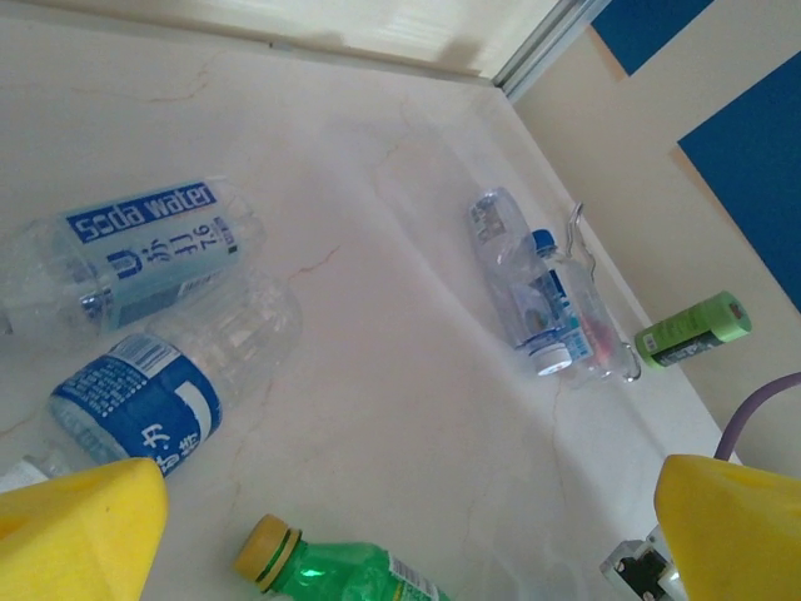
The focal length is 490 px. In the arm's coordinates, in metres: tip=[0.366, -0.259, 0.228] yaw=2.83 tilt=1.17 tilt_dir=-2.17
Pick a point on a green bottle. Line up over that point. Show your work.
Green bottle: at (295, 569)
Spot straight below the gripper: (176, 587)
Error right in the image ≈ 0.046 m
Error up in the image ≈ 0.007 m
Image right, in the arm's axes = (cos(yaw), sin(yaw)) = (cos(2.83), sin(2.83)) = (-0.952, 0.307)
Image up, in the arm's axes = (-sin(yaw), cos(yaw)) = (-0.307, -0.952)
Move = error right * image right + error up * image up = 0.046 * (-0.952, 0.307) + 0.007 * (-0.307, -0.952) = (-0.046, 0.007) m
Target = tip + move = (0.366, -0.259) + (-0.046, 0.007) = (0.320, -0.252) m
Length of the move = sqrt((-0.046)^2 + 0.007^2) = 0.047 m
Already lined up (within 0.02 m)? 0.047 >= 0.02, so no
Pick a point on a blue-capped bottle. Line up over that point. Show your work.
Blue-capped bottle: at (84, 272)
Spot straight below the gripper: (176, 587)
Error right in the image ≈ -0.084 m
Error up in the image ≈ 0.119 m
Image right, in the arm's axes = (cos(yaw), sin(yaw)) = (cos(2.83), sin(2.83)) = (-0.952, 0.307)
Image up, in the arm's axes = (-sin(yaw), cos(yaw)) = (-0.307, -0.952)
Move = error right * image right + error up * image up = -0.084 * (-0.952, 0.307) + 0.119 * (-0.307, -0.952) = (0.043, -0.139) m
Target = tip + move = (0.366, -0.259) + (0.043, -0.139) = (0.409, -0.398) m
Length of the move = sqrt(0.043^2 + (-0.139)^2) = 0.145 m
Already lined up (within 0.02 m)? 0.145 >= 0.02, so no
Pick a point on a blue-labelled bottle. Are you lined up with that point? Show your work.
Blue-labelled bottle: at (518, 278)
Spot straight below the gripper: (176, 587)
Error right in the image ≈ 0.234 m
Error up in the image ≈ 0.264 m
Image right, in the arm's axes = (cos(yaw), sin(yaw)) = (cos(2.83), sin(2.83)) = (-0.952, 0.307)
Image up, in the arm's axes = (-sin(yaw), cos(yaw)) = (-0.307, -0.952)
Move = error right * image right + error up * image up = 0.234 * (-0.952, 0.307) + 0.264 * (-0.307, -0.952) = (-0.304, -0.179) m
Target = tip + move = (0.366, -0.259) + (-0.304, -0.179) = (0.062, -0.438) m
Length of the move = sqrt((-0.304)^2 + (-0.179)^2) = 0.353 m
Lined up (within 0.02 m)? 0.353 >= 0.02, so no
